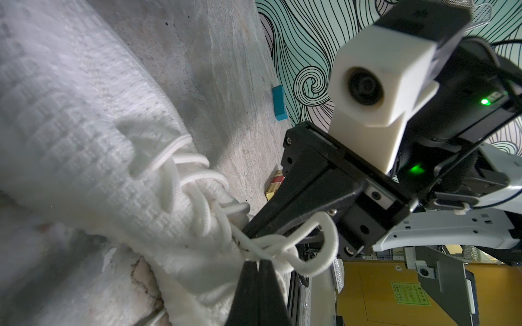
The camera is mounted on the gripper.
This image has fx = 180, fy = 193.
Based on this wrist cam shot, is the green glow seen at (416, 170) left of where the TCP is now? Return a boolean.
false
